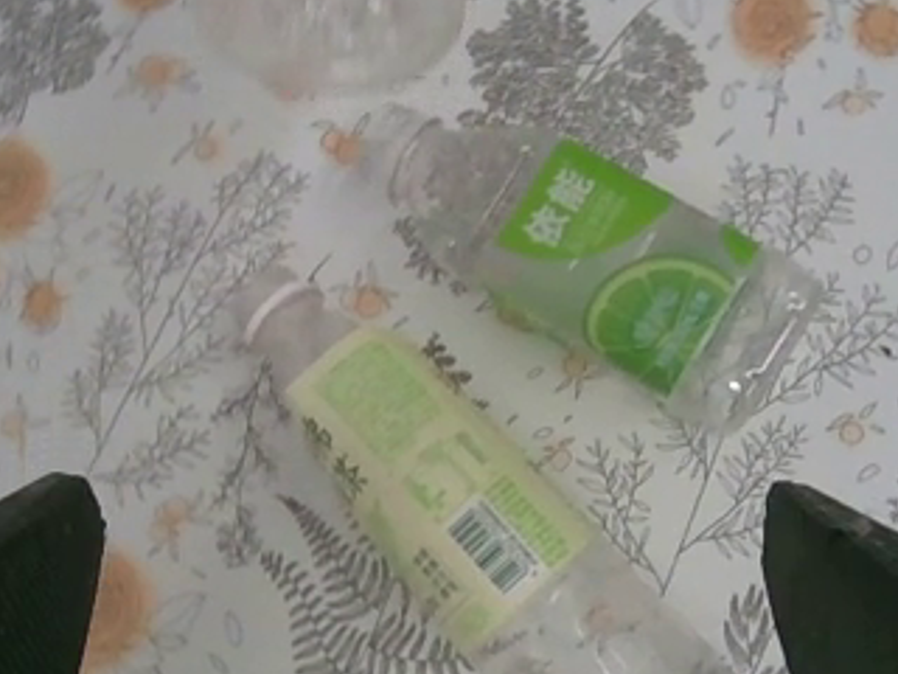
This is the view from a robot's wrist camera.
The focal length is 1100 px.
Counting the bright-green bottle at [607, 271] and the pale bottle at [441, 470], how many lie further right in the image than the pale bottle at [441, 470]: one or none?
=> one
If the bright-green bottle at [607, 271] and the pale bottle at [441, 470] were packed in a box in reverse order from how the photo shows them, which side would the pale bottle at [441, 470] be on, right or left?
=> right
